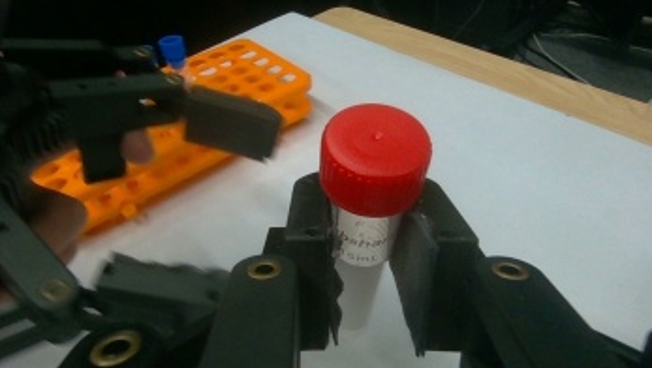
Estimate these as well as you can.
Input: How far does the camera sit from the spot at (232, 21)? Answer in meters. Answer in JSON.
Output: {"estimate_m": 1.20}
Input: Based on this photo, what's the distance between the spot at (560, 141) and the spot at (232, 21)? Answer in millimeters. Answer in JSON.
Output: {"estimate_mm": 1070}
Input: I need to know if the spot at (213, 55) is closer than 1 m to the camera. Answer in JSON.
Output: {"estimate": true}
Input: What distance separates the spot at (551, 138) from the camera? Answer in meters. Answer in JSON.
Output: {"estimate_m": 0.35}
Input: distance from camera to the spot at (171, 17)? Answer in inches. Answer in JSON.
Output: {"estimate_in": 41}
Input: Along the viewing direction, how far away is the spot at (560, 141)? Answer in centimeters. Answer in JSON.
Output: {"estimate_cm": 35}
